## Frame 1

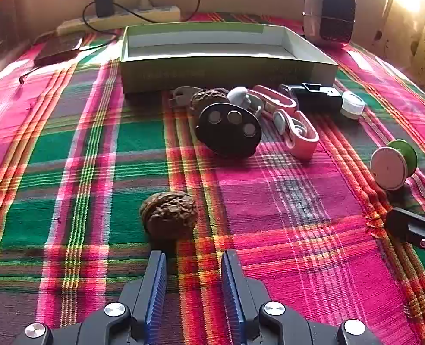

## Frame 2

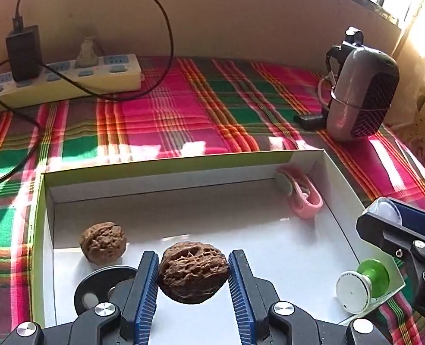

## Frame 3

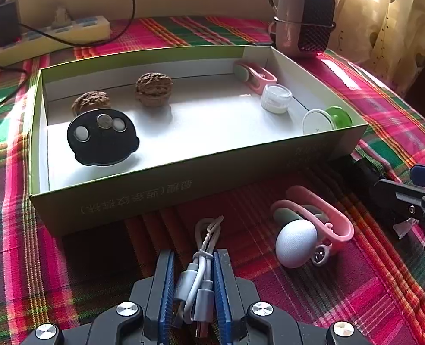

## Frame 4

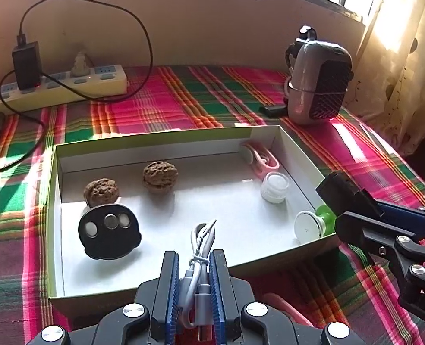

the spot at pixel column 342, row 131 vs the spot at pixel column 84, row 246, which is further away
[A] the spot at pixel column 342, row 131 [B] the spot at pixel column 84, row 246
A

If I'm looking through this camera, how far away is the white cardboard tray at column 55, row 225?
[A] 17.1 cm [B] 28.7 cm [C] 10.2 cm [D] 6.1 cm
A

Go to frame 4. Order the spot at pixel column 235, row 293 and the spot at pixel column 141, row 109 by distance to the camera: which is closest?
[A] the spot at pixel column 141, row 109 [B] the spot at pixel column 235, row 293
B

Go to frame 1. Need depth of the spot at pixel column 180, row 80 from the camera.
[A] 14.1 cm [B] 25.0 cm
B

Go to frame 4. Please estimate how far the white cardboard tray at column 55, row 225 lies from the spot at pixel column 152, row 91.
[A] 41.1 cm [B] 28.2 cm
B

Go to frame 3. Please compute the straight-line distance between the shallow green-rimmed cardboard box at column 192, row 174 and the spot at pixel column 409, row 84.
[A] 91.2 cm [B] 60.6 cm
A

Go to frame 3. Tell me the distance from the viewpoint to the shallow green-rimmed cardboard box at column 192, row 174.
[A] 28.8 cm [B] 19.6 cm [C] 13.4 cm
C

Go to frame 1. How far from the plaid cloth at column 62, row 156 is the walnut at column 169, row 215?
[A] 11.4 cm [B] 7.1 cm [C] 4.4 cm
A

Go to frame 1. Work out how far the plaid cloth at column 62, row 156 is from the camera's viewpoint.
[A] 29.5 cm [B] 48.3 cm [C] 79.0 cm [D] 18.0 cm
D

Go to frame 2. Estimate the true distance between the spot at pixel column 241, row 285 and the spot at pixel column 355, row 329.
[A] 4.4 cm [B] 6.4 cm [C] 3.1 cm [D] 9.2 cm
A

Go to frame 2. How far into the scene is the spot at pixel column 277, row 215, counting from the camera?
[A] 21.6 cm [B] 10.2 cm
A

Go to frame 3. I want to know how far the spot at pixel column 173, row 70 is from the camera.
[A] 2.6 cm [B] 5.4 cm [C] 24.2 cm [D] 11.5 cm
C

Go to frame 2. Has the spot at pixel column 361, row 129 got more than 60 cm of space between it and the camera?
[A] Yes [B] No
B

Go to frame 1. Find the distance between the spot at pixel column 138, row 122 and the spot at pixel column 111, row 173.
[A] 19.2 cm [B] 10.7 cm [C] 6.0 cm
C

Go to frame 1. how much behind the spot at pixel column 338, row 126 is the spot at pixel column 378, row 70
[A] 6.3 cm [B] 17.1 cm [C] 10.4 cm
B

